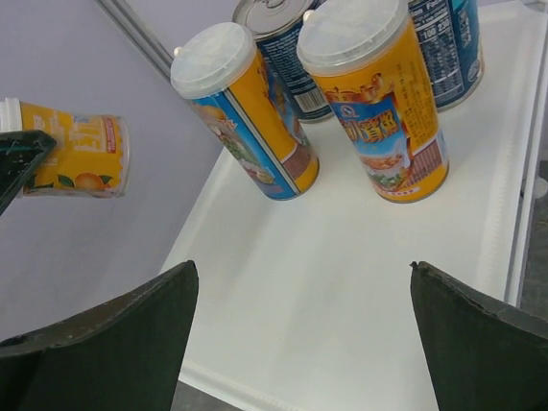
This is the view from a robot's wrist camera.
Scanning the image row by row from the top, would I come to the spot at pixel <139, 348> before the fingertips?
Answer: No.
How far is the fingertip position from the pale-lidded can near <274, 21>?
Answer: 0.255 m.
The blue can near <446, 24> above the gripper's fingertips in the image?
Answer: Yes.
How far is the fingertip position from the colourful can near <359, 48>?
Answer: 0.123 m.
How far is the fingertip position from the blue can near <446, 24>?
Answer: 0.222 m.
